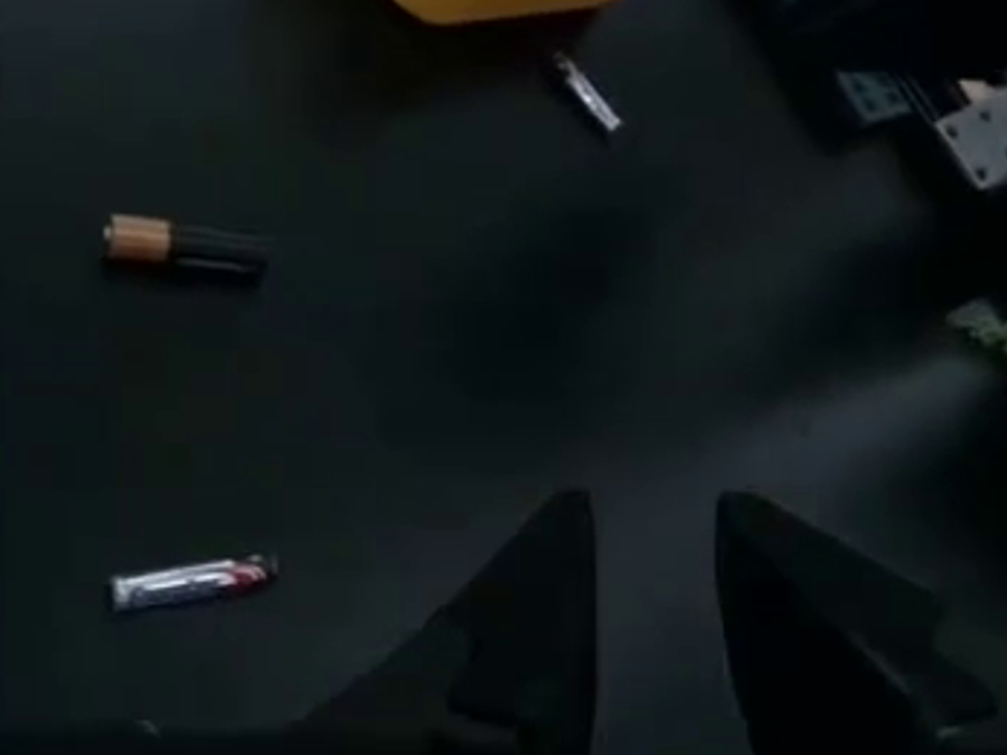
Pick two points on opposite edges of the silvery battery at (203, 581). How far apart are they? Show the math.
True size ≈ 4.3 cm
Endpoints: (110, 597), (276, 569)
Size in pixels = √((276 - 110)² + (597 - 569)²) = 168 px
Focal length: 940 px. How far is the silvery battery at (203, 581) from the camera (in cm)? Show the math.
Depth = focal length · true size / size in pixels = 940 · 4.3 / 168 = 24.1 cm
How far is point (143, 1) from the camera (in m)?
0.331
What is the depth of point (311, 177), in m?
0.338
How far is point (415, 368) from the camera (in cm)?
32.9
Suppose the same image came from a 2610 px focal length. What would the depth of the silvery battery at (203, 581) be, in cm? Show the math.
Depth = focal length · true size / size in pixels = 2610 · 4.3 / 168 = 66.8 cm
